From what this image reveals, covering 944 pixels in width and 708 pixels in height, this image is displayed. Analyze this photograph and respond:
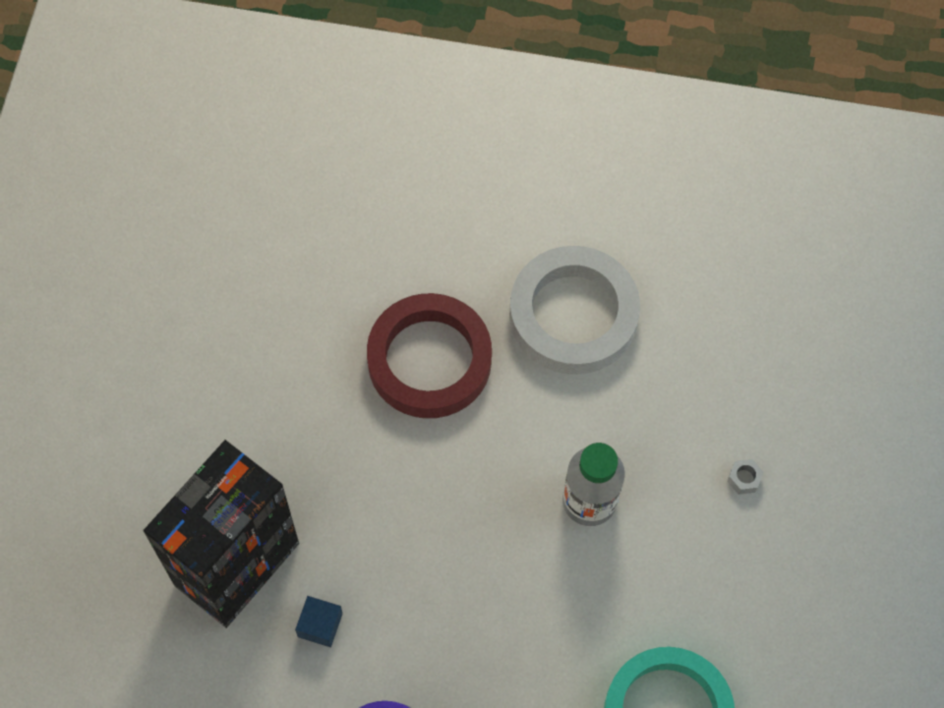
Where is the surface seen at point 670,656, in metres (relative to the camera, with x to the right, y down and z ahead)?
(0.159, 0.243, 1.361)

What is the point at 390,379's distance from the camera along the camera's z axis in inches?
57.17

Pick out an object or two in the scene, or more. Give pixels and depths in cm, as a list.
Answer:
- block [319,621]: 136.6 cm

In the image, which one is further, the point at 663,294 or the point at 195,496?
the point at 663,294

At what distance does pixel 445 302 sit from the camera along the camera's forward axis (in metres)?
1.481

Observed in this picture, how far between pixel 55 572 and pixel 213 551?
22.2 centimetres

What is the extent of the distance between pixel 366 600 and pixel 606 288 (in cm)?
35.2

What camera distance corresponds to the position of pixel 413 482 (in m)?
1.441

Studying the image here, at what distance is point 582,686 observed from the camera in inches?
54.10

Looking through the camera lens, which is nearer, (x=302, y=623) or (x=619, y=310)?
(x=302, y=623)

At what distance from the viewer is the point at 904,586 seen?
1410 mm

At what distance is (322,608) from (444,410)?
20.2 cm

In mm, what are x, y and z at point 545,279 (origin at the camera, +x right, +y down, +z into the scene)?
(65, -66, 1503)

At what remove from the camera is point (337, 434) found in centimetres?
145.7

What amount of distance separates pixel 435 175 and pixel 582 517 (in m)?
0.358

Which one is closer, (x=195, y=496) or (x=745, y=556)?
(x=195, y=496)

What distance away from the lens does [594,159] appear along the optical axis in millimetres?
1566

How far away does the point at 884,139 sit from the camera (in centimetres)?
157.9
